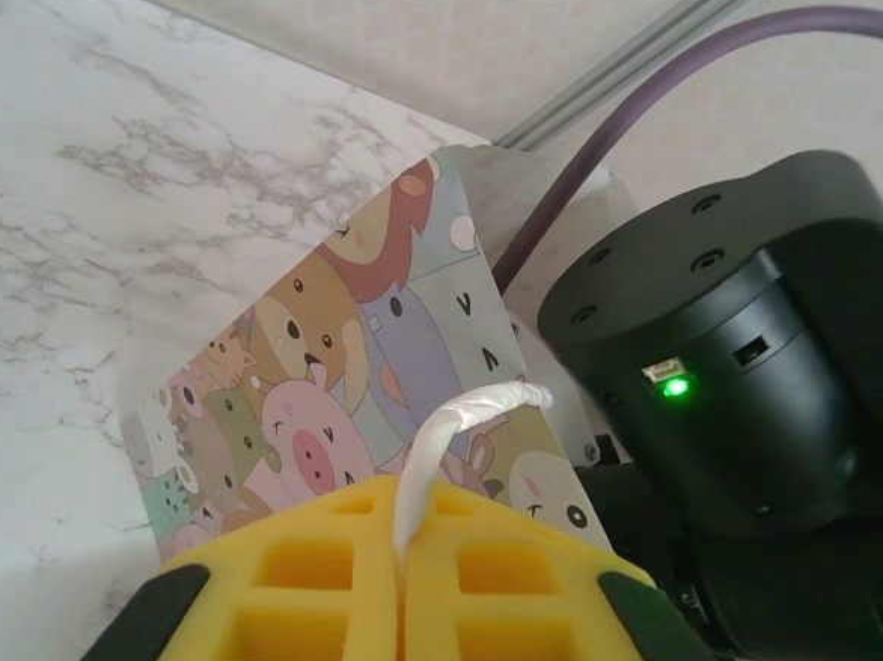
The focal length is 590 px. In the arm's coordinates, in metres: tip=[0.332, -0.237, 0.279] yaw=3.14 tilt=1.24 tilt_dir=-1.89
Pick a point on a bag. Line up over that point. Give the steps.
Bag: at (354, 342)
Where the gripper would land: (2, 637)
Gap right in the picture ≈ 0.026 m
Gap up in the picture ≈ 0.068 m
Picture right, in the arm's axes = (cos(yaw), sin(yaw)) = (cos(3.14), sin(3.14)) = (-1.000, 0.002)
Picture up, in the arm's axes = (-sin(yaw), cos(yaw)) = (-0.002, -1.000)
Move = gap right * picture right + gap up * picture up = 0.026 * (-1.000, 0.002) + 0.068 * (-0.002, -1.000) = (-0.026, -0.068) m
Goal = tip + move = (0.332, -0.237) + (-0.026, -0.068) = (0.306, -0.305) m
Length of the move = sqrt((-0.026)^2 + (-0.068)^2) = 0.073 m
Lined up to begin with (within 0.02 m)? 0.073 >= 0.02, so no
